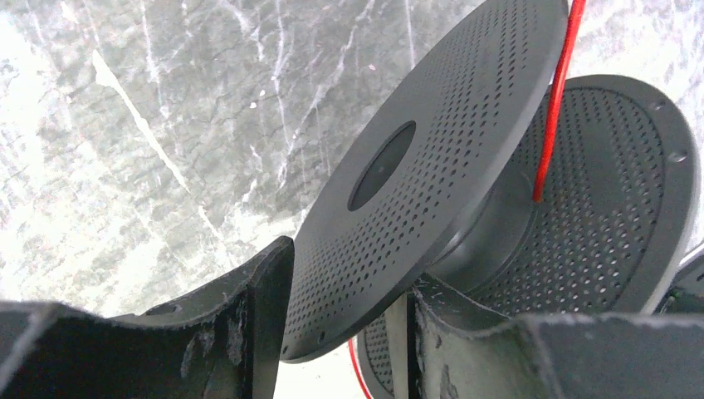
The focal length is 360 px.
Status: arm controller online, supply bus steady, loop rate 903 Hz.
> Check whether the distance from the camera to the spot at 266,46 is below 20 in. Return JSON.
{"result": true}
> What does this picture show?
A black gripper is at the rim of a dark spool with dotted round flanges and a thin red strand, above a grey marbled surface with pale veins.
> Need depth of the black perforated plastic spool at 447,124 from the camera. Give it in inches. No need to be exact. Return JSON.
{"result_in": 5}
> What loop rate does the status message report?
The reported loop rate is 903 Hz.
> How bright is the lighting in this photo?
Bright, with some washed-out areas
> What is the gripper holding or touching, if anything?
It has the rim of a dark, dotted spool between its fingers.
